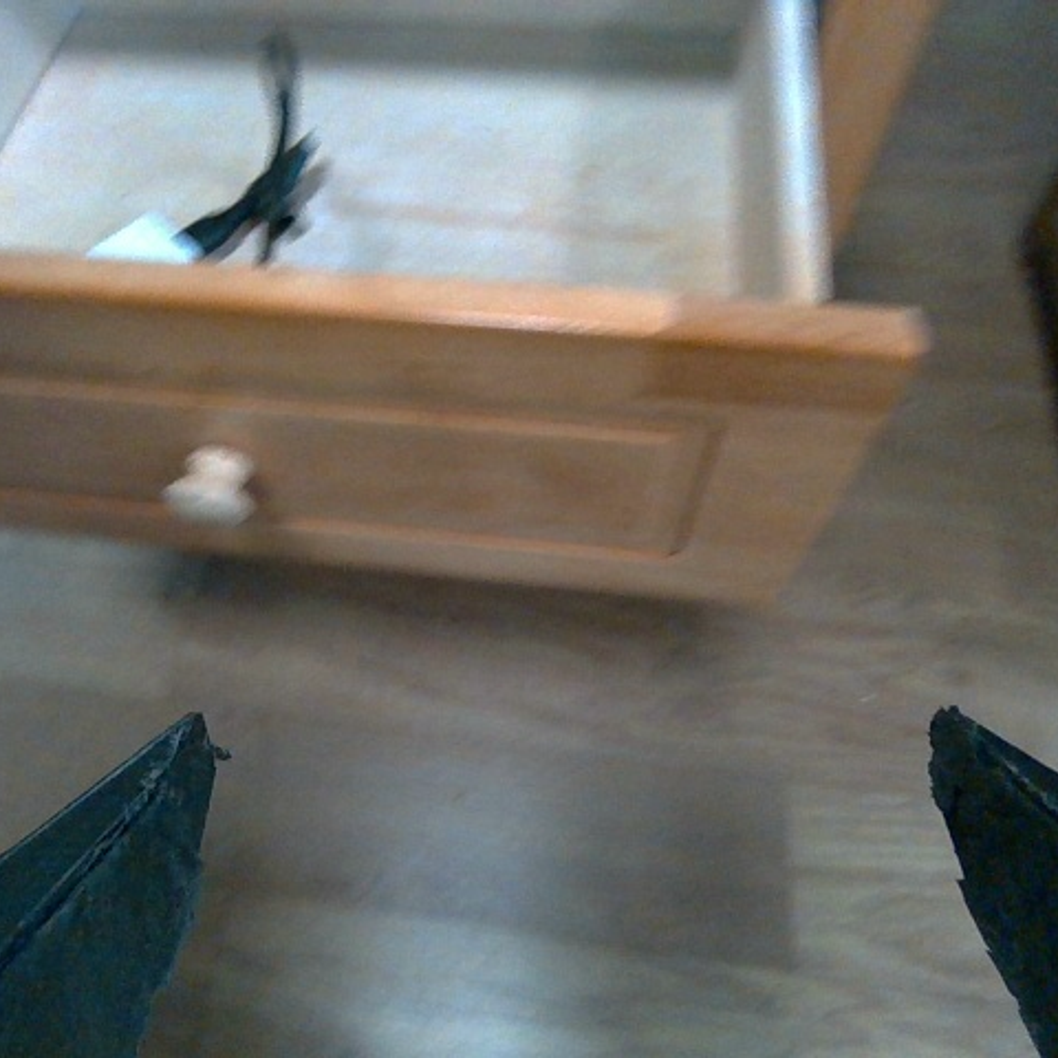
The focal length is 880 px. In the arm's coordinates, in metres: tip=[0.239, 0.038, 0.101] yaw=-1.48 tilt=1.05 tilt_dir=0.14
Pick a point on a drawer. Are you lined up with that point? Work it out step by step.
Drawer: at (549, 351)
Spot straight below the gripper: (548, 983)
Error right in the image ≈ 0.003 m
Error up in the image ≈ 0.108 m
Image right, in the arm's axes = (cos(yaw), sin(yaw)) = (cos(-1.48), sin(-1.48)) = (0.091, -0.996)
Image up, in the arm's axes = (-sin(yaw), cos(yaw)) = (0.996, 0.091)
Move = error right · image right + error up · image up = 0.003 · (0.091, -0.996) + 0.108 · (0.996, 0.091) = (0.108, 0.007) m
New position = tip + move = (0.239, 0.038) + (0.108, 0.007) = (0.347, 0.045) m
Distance to move = √(0.108² + 0.007²) = 0.108 m
Lined up (within 0.02 m)? 0.108 ≥ 0.02, so no
